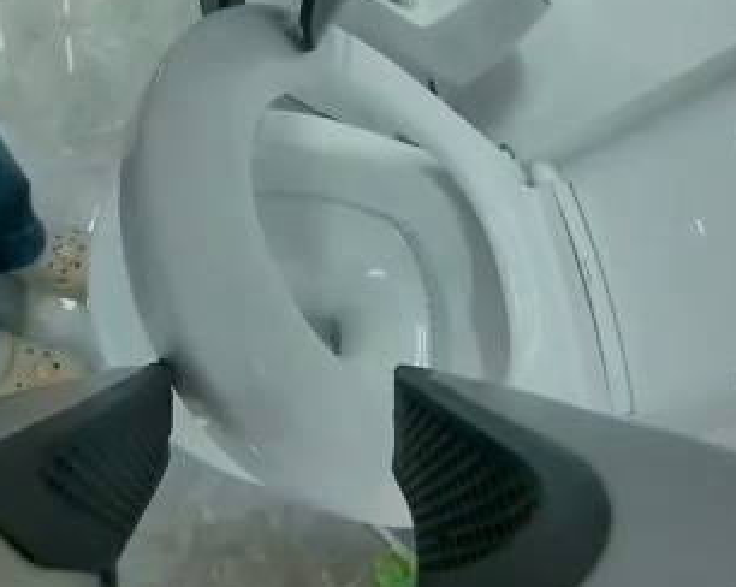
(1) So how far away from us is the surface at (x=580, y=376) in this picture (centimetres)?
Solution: approximately 42.5 cm
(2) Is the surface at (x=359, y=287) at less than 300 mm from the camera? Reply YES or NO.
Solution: NO
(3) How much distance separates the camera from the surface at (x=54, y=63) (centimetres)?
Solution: approximately 53.0 cm
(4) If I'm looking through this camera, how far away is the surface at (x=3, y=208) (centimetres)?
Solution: approximately 32.1 cm
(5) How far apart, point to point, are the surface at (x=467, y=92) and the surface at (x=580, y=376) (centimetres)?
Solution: approximately 99.9 cm
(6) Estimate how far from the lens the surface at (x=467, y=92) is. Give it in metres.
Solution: approximately 1.087 m
